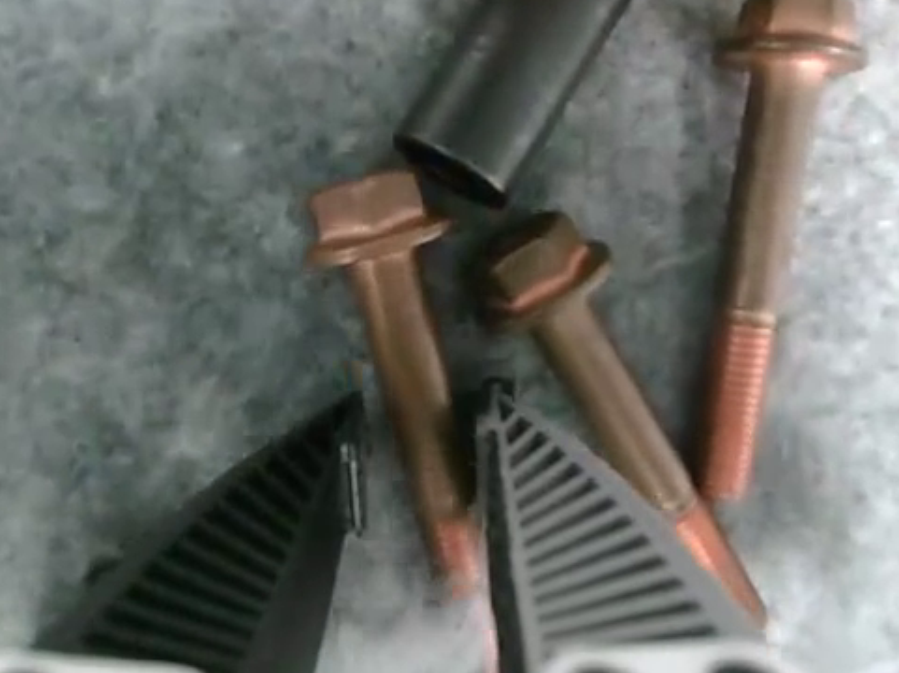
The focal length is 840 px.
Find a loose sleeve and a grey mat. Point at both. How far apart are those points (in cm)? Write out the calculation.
Loose sleeve: pixel (514, 60), depth ≈ 10.6 cm
Grey mat: pixel (19, 187), depth ≈ 10.7 cm
Difference in the image plane ≈ 6.5 cm
Depth difference = 10.7 − 10.6 = 0.1 cm
Distance = √(difference in the image plane² + depth difference²) = √(6.5² + 0.1²) = 6.5 cm
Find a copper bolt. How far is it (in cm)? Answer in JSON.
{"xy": [397, 318], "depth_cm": 11.0}
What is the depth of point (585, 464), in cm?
10.0
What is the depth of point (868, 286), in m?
0.13
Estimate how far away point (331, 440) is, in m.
0.11
